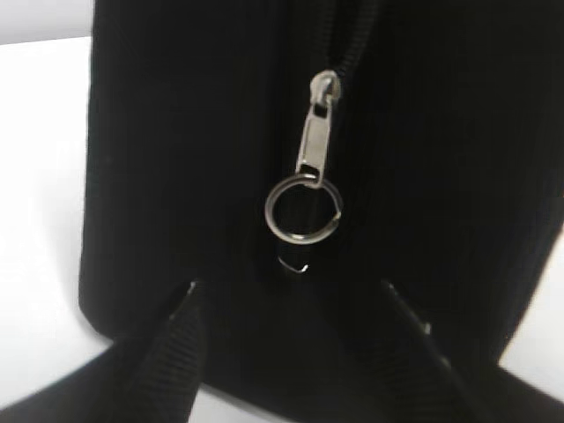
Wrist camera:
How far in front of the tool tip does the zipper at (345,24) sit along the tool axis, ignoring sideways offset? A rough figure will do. Something like 2 centimeters.
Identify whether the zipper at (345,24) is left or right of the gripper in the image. Should be right.
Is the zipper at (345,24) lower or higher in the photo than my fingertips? The zipper at (345,24) is higher in the photo.
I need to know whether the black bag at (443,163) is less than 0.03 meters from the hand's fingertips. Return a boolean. false
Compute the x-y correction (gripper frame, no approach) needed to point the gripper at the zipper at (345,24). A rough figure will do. Shift 1 centimeter to the right and 8 centimeters up.
